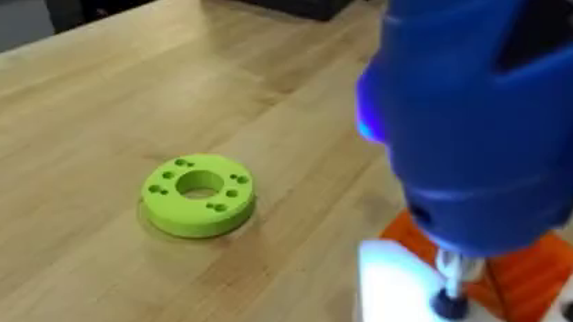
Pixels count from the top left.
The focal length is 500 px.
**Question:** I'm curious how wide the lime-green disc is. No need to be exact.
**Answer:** 9 cm

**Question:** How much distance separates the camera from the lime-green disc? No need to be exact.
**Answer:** 43 cm

